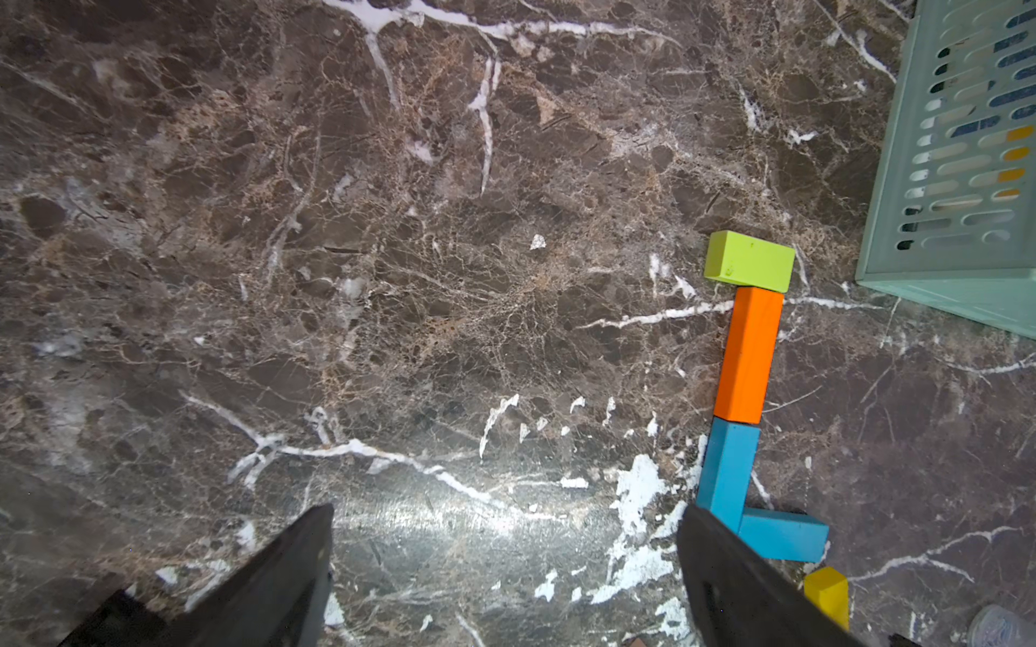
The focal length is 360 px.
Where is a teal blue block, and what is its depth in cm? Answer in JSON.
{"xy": [731, 439], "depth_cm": 25.7}
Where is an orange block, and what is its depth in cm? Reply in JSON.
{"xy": [757, 304], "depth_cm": 25.3}
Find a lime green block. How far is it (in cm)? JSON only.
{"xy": [742, 261], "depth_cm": 24.7}
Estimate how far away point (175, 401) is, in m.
0.184
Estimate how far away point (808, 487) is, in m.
0.301
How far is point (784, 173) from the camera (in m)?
0.268
